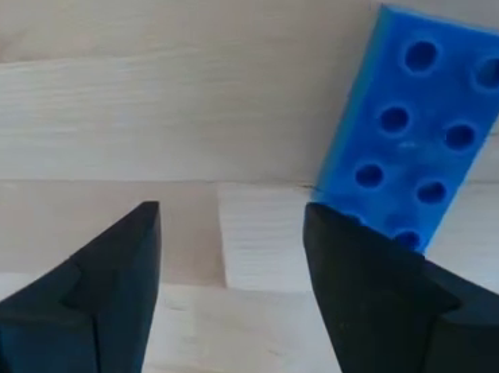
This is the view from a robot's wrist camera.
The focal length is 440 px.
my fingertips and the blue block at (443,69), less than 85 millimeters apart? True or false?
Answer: True
